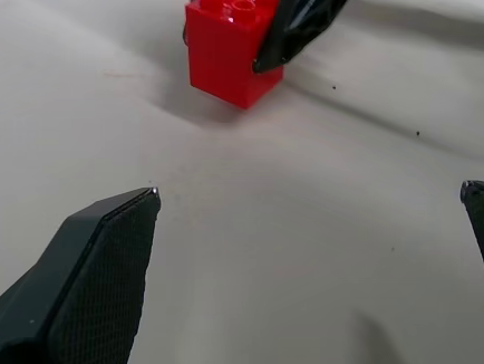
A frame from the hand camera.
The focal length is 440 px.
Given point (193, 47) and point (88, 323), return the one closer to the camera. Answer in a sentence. I'd say point (88, 323).
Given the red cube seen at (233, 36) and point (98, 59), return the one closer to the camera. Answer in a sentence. I'd say the red cube seen at (233, 36).
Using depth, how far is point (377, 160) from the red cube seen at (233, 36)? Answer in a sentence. It's about 7.9 centimetres.
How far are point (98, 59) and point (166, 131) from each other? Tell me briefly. approx 7.2 centimetres
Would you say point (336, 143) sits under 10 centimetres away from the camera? no
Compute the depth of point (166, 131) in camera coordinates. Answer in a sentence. It's about 19.5 centimetres away.
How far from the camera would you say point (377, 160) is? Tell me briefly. Depth: 18.6 centimetres.
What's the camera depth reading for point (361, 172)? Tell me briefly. Roughly 18.0 centimetres from the viewpoint.
